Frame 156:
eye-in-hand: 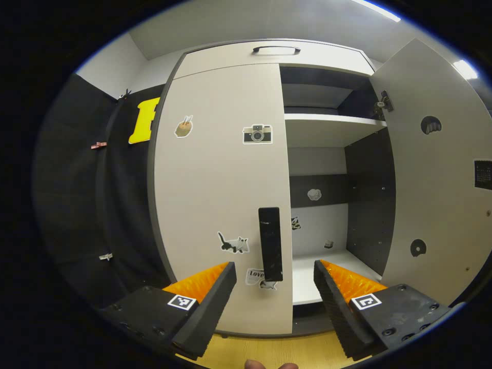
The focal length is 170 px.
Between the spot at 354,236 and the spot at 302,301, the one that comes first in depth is the spot at 302,301.
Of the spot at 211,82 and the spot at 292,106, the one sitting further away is the spot at 292,106.
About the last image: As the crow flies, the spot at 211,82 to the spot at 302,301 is twenty-three inches.
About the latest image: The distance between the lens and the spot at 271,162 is ten inches.
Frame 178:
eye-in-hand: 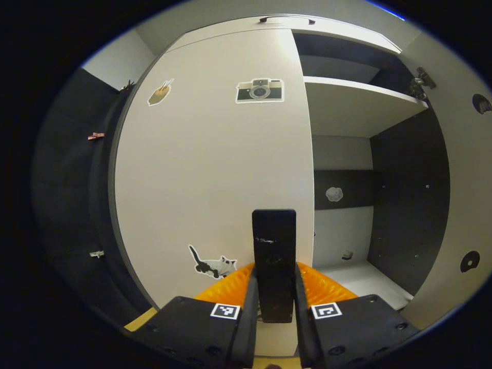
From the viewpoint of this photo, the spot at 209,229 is six inches away.
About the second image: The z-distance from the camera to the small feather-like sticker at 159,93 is seven inches.
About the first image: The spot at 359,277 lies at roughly three inches from the camera.
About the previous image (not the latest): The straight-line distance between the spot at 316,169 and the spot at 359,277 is twenty inches.
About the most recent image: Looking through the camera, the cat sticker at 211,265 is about six inches away.
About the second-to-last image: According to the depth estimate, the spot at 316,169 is twenty-two inches from the camera.
